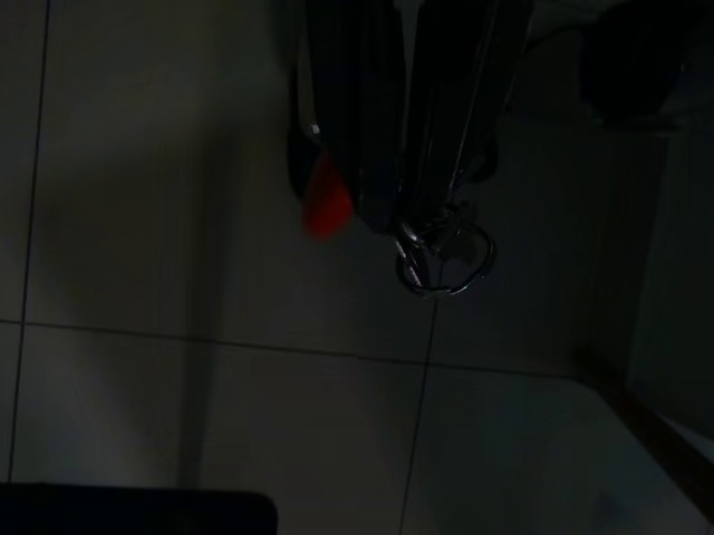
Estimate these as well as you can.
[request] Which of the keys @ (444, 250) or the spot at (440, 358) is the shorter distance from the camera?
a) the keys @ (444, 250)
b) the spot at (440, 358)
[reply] a
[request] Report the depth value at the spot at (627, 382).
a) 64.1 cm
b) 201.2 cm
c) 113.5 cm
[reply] a
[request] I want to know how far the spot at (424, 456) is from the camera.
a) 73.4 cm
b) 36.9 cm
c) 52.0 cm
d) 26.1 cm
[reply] a
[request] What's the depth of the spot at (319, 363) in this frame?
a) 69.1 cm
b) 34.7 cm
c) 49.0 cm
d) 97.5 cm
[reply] a
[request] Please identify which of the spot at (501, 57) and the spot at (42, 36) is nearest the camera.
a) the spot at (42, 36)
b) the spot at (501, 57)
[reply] b
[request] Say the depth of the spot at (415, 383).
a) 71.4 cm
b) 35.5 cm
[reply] a
